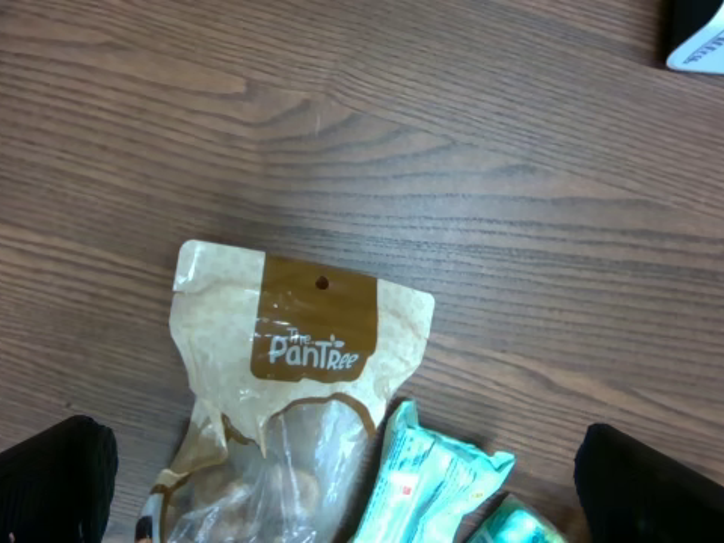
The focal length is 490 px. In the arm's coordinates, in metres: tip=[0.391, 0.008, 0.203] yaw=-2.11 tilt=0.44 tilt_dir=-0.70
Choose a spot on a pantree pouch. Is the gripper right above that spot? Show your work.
Pantree pouch: at (300, 334)
Going straight down, the gripper lands at: (315, 332)
Offset right in the image ~ -0.008 m
Offset up in the image ~ 0.000 m
Image right, in the arm's axes = (cos(yaw), sin(yaw)) = (cos(-2.11), sin(-2.11)) = (-0.513, -0.858)
Image up, in the arm's axes = (-sin(yaw), cos(yaw)) = (0.858, -0.513)
Move = offset right * image right + offset up * image up = -0.008 * (-0.513, -0.858) + 0.000 * (0.858, -0.513) = (0.004, 0.007) m
Goal = tip + move = (0.391, 0.008) + (0.004, 0.007) = (0.395, 0.015) m
Distance to move = sqrt(0.004**2 + 0.007**2) = 0.008 m
Lined up (within 0.02 m)? 0.008 < 0.02, so yes
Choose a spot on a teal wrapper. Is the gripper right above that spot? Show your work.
Teal wrapper: at (515, 519)
Going straight down, the gripper lands at: (315, 332)
Offset right in the image ~ 0.120 m
Offset up in the image ~ -0.117 m
Image right, in the arm's axes = (cos(yaw), sin(yaw)) = (cos(-2.11), sin(-2.11)) = (-0.513, -0.858)
Image up, in the arm's axes = (-sin(yaw), cos(yaw)) = (0.858, -0.513)
Move = offset right * image right + offset up * image up = 0.120 * (-0.513, -0.858) + (-0.117) * (0.858, -0.513) = (-0.162, -0.043) m
Goal = tip + move = (0.391, 0.008) + (-0.162, -0.043) = (0.229, -0.035) m
Distance to move = sqrt((-0.162)**2 + (-0.043)**2) = 0.168 m
Lined up (within 0.02 m)? 0.168 >= 0.02, so no
